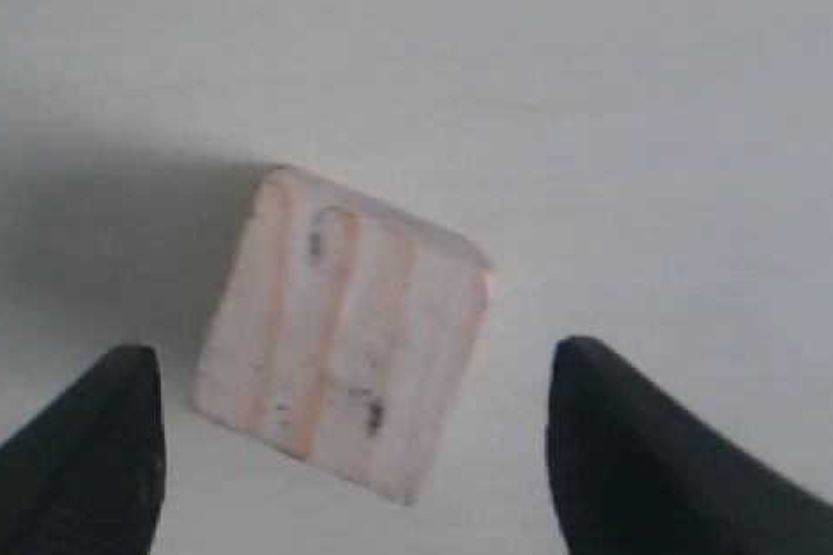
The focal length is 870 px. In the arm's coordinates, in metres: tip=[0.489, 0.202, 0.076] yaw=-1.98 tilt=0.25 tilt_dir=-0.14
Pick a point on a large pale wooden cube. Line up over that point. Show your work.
Large pale wooden cube: pixel (342, 334)
Spot straight below the gripper: (365, 310)
Error right in the image ≈ -0.004 m
Error up in the image ≈ -0.005 m
Image right, in the arm's axes = (cos(yaw), sin(yaw)) = (cos(-1.98), sin(-1.98)) = (-0.398, -0.917)
Image up, in the arm's axes = (-sin(yaw), cos(yaw)) = (0.917, -0.398)
Move = error right × image right + error up × image up = -0.004 × (-0.398, -0.917) + (-0.005) × (0.917, -0.398) = (-0.003, 0.006) m
Goal = tip + move = (0.489, 0.202) + (-0.003, 0.006) = (0.486, 0.208) m
Length of the move = √((-0.003)² + 0.006²) = 0.007 m
Lined up to begin with (within 0.02 m)? 0.007 < 0.02, so yes
